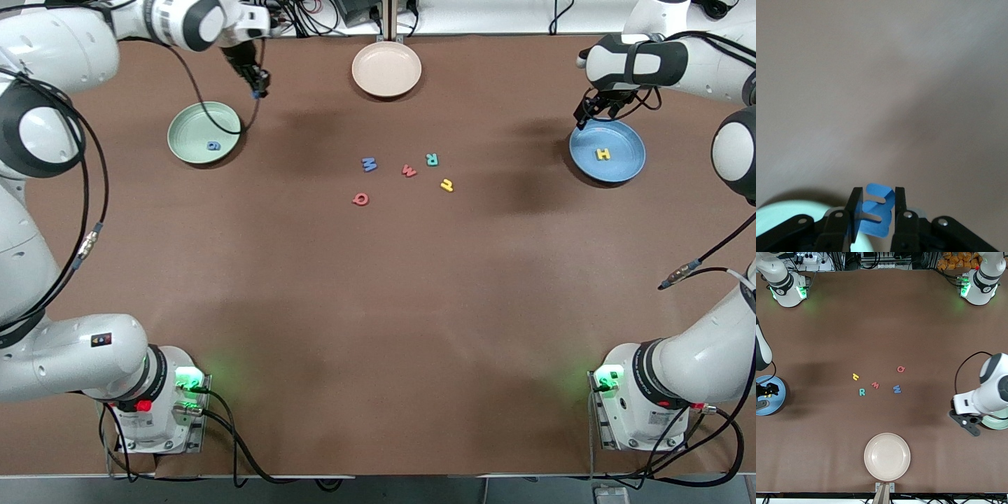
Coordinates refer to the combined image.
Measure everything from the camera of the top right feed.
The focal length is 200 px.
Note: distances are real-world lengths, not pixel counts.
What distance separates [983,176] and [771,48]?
331 mm

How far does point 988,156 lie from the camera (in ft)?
0.92

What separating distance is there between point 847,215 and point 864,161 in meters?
0.16

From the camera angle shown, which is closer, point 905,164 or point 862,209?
point 862,209

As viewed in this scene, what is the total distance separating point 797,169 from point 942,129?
0.20 m

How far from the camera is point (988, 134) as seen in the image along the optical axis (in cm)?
27.6

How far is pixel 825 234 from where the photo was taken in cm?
9.4

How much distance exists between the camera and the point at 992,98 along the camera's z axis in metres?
0.27

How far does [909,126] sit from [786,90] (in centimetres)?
16.6

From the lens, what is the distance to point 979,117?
274 mm

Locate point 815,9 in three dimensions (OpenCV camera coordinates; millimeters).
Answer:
(-82, -145, 257)

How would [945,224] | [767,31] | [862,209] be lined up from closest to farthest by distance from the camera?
[945,224]
[862,209]
[767,31]

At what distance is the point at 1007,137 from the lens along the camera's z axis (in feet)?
0.91

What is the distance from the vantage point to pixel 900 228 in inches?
4.00

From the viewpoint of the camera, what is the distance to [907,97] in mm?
269

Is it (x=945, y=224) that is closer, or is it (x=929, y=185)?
(x=945, y=224)

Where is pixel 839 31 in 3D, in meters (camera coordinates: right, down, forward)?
(-0.054, -0.120, 0.260)
